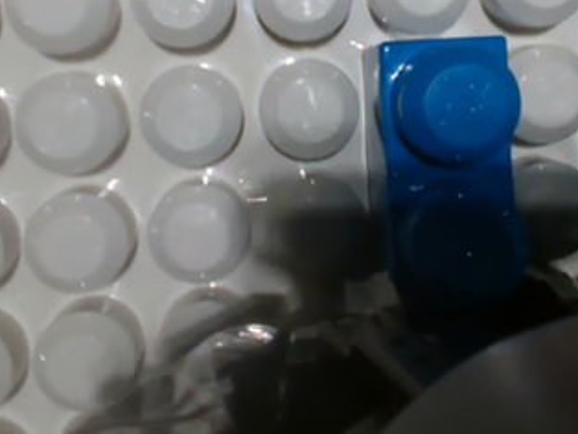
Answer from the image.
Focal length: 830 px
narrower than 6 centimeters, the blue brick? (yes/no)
Yes

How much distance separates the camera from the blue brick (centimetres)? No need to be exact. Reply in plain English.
Its depth is about 19 centimeters.

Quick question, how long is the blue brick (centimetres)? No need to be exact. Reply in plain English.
That's around 6 centimeters.

